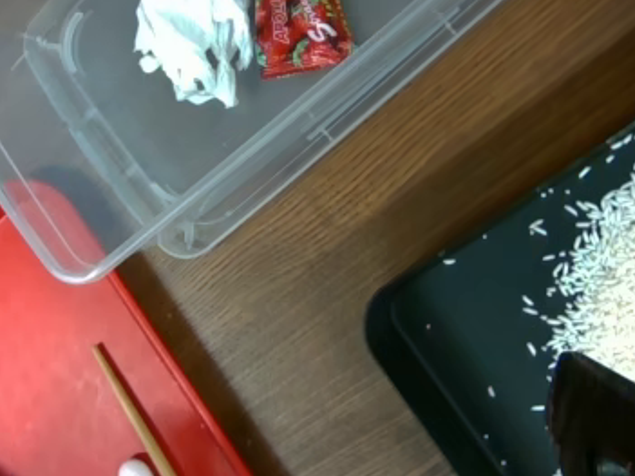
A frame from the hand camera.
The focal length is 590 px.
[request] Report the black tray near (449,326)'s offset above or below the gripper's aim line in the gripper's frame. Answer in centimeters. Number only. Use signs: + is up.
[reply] -13.4
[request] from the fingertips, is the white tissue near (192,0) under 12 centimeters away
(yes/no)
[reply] no
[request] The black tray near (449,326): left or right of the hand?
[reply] right
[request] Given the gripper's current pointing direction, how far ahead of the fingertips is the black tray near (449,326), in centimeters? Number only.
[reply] 17.2
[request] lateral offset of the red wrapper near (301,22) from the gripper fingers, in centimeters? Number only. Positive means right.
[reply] 1.7
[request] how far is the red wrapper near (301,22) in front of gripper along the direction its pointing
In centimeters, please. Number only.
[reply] 23.3
